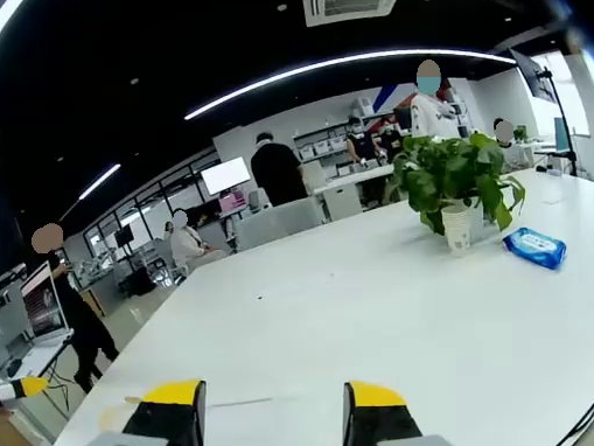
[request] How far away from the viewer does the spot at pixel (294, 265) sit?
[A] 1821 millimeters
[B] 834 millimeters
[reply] B
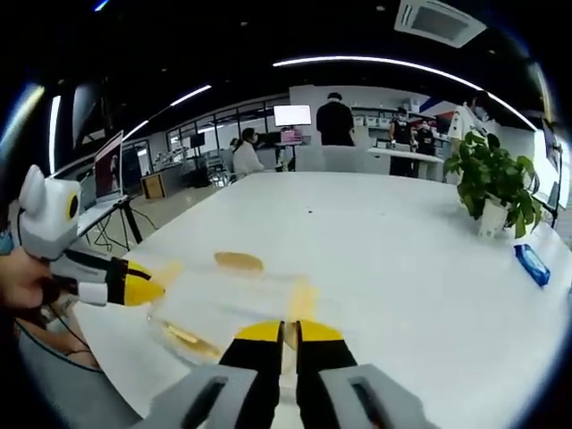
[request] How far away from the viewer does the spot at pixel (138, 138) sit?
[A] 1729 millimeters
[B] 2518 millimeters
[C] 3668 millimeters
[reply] C
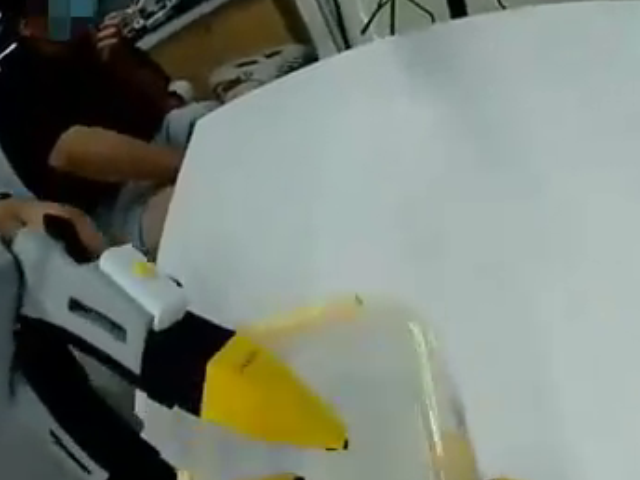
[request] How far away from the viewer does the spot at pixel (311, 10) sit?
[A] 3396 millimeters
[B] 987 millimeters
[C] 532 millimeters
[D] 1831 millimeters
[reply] D
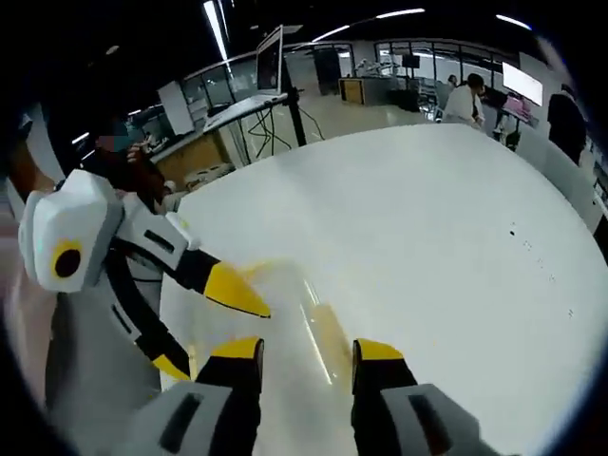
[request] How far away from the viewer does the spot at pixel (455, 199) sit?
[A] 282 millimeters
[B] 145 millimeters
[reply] A
